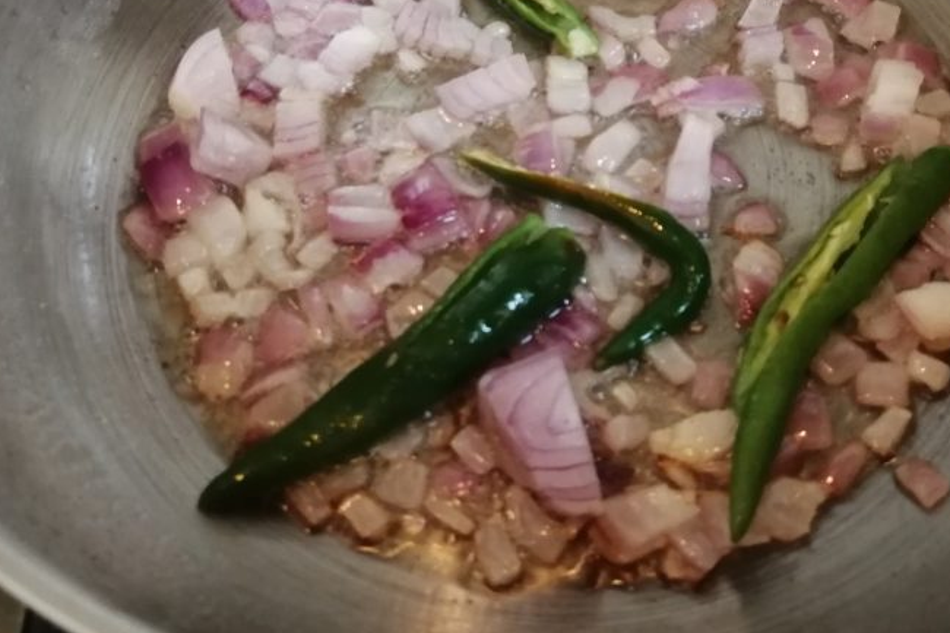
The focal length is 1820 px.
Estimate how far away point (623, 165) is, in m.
0.365
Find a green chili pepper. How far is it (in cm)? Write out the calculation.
Position in the image: (414, 366)
Endpoints: (206, 512), (575, 243)
Size in the image = √((575 − 206)² + (512 − 243)²) = 457 px
True size ≈ 8.1 cm
Depth = focal length × true size / size in the image = 1820 × 8.1 / 457 = 32.3 cm
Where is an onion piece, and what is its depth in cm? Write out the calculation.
Position in the image: (542, 431)
Endpoints: (509, 363), (580, 515)
Size in the image = √((580 − 509)² + (515 − 363)²) = 168 px
True size ≈ 2.9 cm
Depth = focal length × true size / size in the image = 1820 × 2.9 / 168 = 31.4 cm
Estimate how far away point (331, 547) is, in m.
0.316
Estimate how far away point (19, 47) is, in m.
0.351
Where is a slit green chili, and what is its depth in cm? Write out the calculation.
Position in the image: (823, 309)
Endpoints: (728, 524), (934, 146)
Size in the image = √((934 − 728)² + (524 − 146)²) = 430 px
True size ≈ 7.9 cm
Depth = focal length × true size / size in the image = 1820 × 7.9 / 430 = 33.4 cm
